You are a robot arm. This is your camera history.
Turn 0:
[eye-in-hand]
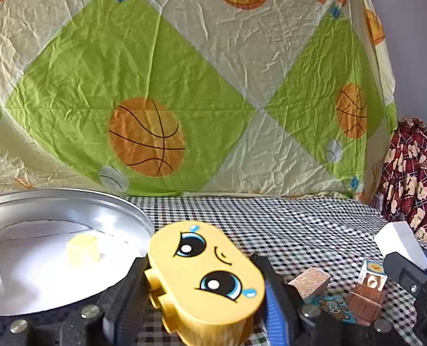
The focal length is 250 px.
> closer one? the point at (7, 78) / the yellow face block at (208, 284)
the yellow face block at (208, 284)
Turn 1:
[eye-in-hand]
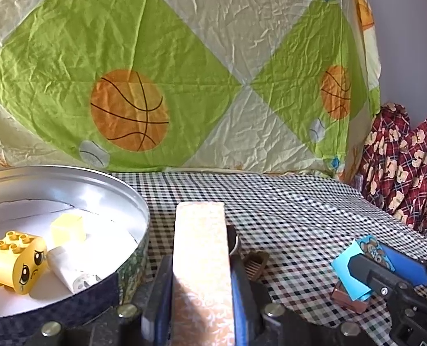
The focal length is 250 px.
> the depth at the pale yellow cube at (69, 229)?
8.5 inches
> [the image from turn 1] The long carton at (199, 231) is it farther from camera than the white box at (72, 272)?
no
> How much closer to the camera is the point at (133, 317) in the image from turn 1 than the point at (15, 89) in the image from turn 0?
11.7 inches
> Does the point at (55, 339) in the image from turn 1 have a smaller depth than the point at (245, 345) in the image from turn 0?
yes
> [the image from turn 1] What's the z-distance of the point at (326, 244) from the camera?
13.4 inches
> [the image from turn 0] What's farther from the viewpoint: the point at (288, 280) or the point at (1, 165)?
the point at (1, 165)
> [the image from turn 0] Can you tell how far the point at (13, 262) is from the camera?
8.5 inches
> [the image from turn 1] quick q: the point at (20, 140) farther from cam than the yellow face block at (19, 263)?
yes
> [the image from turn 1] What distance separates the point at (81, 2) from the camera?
13.2 inches
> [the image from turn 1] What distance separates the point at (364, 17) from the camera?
23.8 inches
